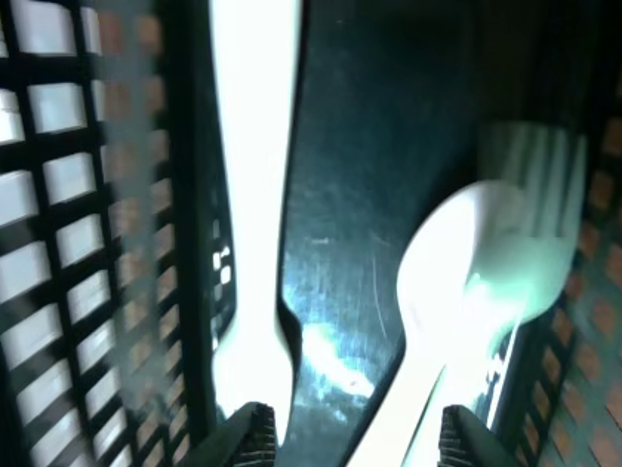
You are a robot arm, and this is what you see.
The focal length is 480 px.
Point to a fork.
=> (545, 156)
